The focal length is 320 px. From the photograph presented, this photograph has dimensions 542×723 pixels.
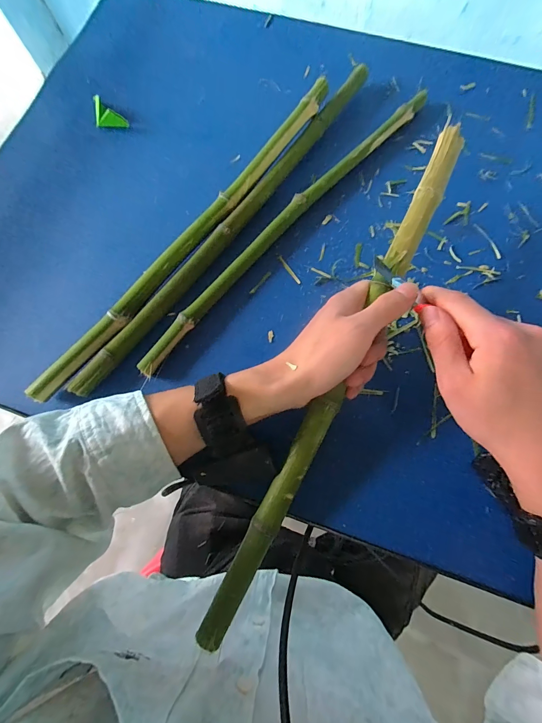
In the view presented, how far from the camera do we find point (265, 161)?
1.197 feet

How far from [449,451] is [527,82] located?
0.488m

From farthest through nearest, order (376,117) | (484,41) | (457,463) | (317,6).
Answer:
(317,6) > (484,41) > (376,117) > (457,463)

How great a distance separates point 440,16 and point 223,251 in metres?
1.292

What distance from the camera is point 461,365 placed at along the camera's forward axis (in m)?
0.230

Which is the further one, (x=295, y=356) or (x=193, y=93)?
(x=193, y=93)

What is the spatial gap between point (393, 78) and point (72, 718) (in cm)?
71.1

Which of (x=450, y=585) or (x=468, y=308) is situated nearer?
(x=468, y=308)

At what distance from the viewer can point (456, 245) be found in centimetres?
36.0

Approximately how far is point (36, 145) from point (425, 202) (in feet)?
1.490

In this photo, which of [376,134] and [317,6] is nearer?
[376,134]

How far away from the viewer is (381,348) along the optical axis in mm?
279

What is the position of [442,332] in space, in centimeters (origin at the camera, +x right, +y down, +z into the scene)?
(13.0, -2.2, 24.1)

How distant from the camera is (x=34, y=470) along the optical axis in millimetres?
230

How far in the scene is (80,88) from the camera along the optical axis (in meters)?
0.417

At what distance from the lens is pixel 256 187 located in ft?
1.184

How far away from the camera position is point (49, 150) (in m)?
0.394

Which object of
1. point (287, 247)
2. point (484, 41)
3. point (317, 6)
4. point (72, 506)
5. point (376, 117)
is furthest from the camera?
point (317, 6)

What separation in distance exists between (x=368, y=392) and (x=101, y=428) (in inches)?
9.47

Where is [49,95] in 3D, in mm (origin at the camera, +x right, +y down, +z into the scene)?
(-286, -343, 412)

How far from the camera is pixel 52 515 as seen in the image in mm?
233

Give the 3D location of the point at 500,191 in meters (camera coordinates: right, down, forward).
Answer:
(0.273, -0.203, 0.379)

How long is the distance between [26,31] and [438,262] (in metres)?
2.195
